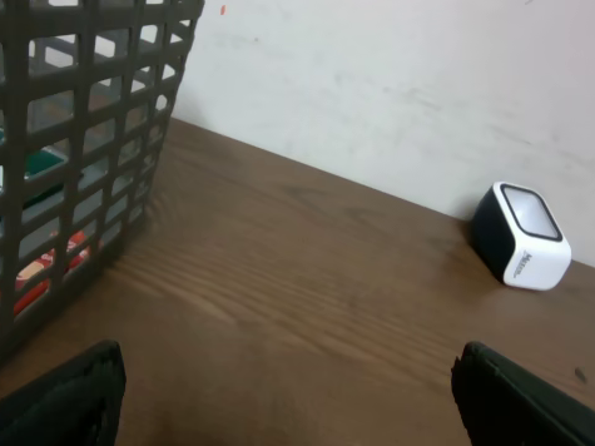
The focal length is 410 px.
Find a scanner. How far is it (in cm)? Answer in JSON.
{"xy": [522, 237], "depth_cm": 47.3}
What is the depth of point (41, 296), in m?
0.249
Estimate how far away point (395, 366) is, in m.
0.332
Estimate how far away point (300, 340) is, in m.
0.327
